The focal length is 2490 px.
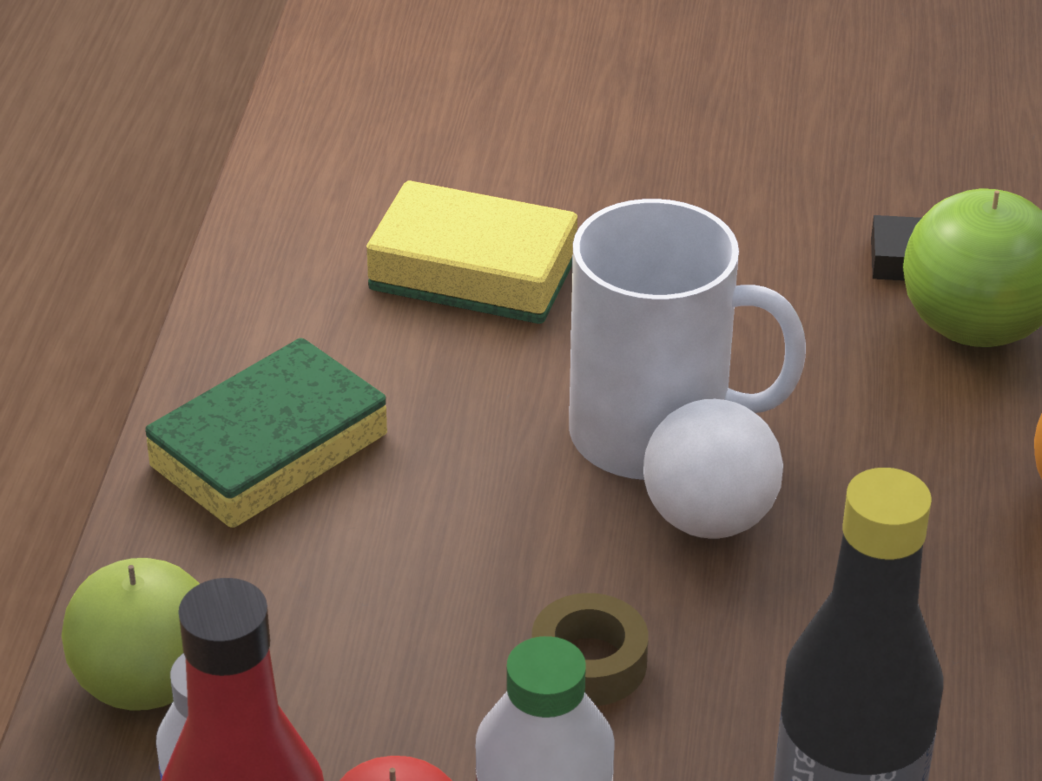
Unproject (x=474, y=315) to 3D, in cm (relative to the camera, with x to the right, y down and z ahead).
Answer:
(-2.5, -4.0, 133.5)

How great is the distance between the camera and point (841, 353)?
1312 mm

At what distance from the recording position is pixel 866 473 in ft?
2.94

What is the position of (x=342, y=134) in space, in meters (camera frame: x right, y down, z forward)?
(-0.105, -0.151, 1.464)

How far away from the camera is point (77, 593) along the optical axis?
109.9 centimetres

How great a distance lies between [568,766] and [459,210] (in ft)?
1.56

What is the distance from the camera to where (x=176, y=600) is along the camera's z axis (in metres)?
1.09

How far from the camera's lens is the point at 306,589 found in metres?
1.18

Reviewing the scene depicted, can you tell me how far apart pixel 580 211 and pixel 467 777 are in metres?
0.42

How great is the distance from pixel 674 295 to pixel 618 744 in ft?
0.70

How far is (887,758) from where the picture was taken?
936 millimetres

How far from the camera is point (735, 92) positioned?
4.920 feet

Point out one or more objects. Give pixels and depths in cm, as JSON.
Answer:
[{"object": "sponge", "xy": [472, 252], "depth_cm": 132.7}]

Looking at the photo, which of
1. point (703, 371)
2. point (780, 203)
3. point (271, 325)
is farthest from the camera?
point (780, 203)

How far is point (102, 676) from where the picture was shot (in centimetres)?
108.2

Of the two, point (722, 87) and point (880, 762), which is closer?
point (880, 762)

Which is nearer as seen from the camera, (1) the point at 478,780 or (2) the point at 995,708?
(1) the point at 478,780

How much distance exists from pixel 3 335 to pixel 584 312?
128.8cm
